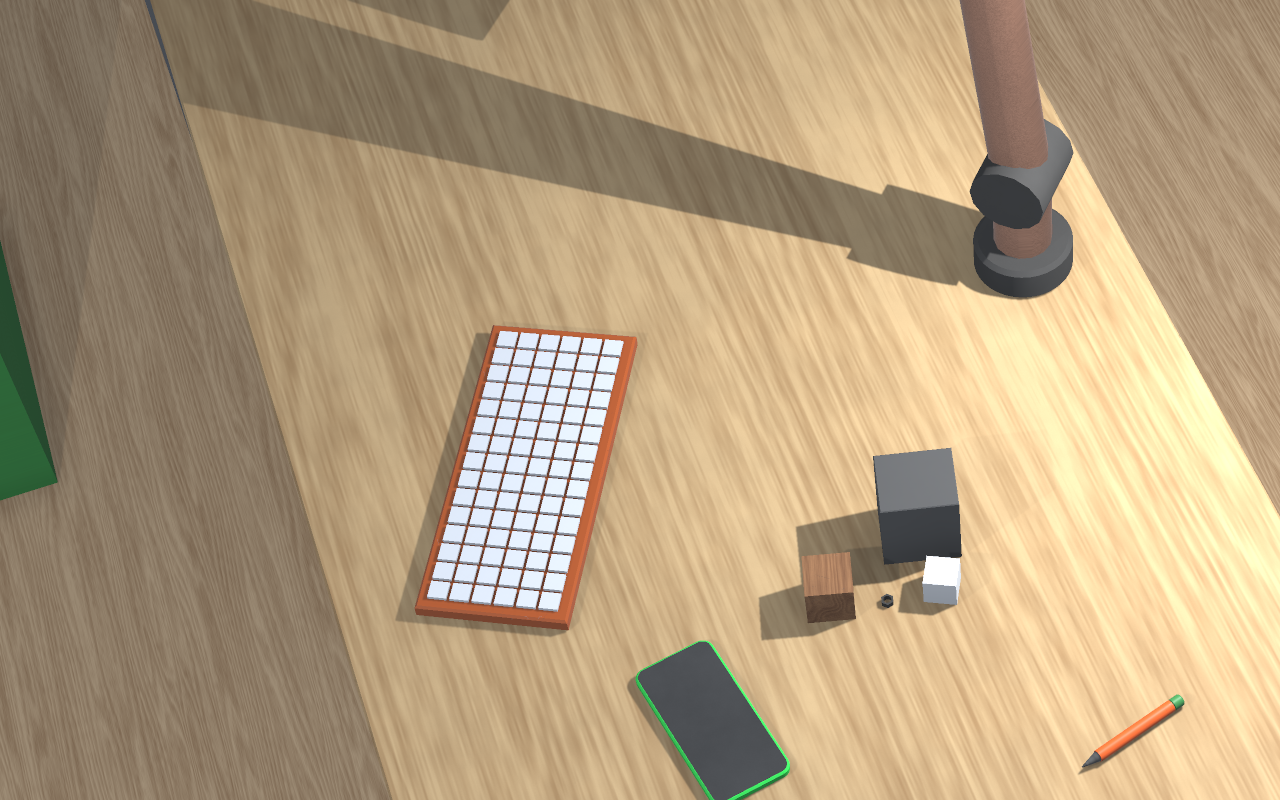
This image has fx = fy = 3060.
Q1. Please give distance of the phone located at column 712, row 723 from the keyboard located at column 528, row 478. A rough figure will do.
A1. around 29cm

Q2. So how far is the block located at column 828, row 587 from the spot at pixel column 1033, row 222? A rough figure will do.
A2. around 37cm

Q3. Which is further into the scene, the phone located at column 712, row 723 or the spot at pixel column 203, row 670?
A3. the spot at pixel column 203, row 670

